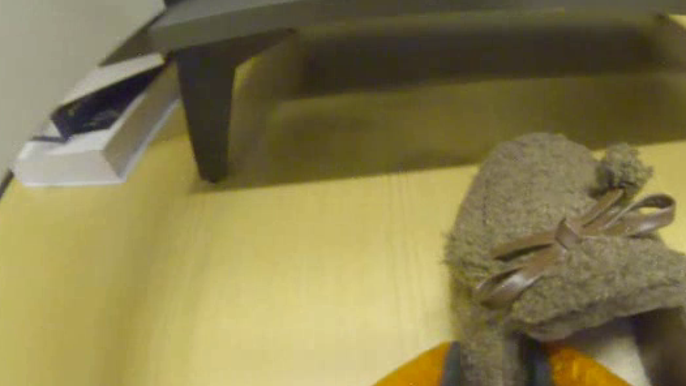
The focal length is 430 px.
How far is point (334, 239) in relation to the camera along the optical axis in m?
0.22

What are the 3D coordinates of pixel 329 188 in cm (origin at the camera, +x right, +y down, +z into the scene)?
(-0.8, -0.3, 24.5)

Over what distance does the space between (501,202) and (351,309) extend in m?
0.09

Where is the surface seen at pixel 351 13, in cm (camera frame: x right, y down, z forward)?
(-0.1, -8.4, 16.1)

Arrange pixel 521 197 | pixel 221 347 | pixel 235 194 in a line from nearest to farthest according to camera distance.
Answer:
1. pixel 521 197
2. pixel 221 347
3. pixel 235 194

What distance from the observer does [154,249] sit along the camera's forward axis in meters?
0.24

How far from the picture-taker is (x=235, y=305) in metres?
0.20

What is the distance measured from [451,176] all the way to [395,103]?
0.09m

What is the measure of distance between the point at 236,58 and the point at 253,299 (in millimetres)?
139

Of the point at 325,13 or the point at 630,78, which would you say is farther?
the point at 630,78

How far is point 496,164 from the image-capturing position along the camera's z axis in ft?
0.54

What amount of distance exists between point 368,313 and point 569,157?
119 mm

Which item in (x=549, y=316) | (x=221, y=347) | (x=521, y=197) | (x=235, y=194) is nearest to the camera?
(x=549, y=316)

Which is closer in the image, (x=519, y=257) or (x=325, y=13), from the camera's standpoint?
(x=519, y=257)

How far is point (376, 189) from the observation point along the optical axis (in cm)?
23.7

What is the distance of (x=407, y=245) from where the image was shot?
0.20m

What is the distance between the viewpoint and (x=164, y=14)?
182mm

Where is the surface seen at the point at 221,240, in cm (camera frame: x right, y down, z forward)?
(-7.1, 3.1, 23.2)

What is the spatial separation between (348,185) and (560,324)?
15.6 cm

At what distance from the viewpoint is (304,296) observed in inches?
7.73

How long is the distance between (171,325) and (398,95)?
0.759 feet

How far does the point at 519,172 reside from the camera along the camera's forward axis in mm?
157

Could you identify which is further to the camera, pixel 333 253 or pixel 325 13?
pixel 333 253
